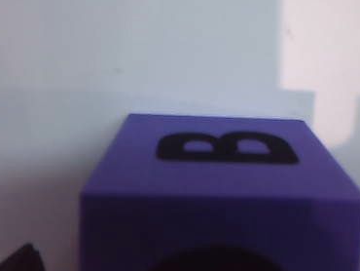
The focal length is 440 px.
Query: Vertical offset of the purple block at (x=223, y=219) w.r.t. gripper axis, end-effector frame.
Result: 21 millimeters up.
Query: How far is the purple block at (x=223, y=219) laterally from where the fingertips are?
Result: 5 millimeters to the right.
